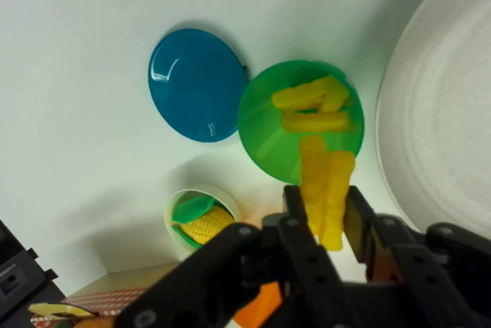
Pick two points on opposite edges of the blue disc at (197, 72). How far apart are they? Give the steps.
Real size ≈ 9.4 cm
Opposite edges: (182, 135), (208, 32)
Apparent size = sqrt((208 - 182)^2 + (135 - 32)^2) = 106 px
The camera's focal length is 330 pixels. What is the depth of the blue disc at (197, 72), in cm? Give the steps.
Distance from the camera = focal length * real size / apparent size = 330 * 9.4 / 106 = 29.3 cm
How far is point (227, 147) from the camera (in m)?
0.309
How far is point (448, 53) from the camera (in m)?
0.215
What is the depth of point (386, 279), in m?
0.106
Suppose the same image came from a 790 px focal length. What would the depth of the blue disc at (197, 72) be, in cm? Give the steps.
Distance from the camera = focal length * real size / apparent size = 790 * 9.4 / 106 = 70.1 cm
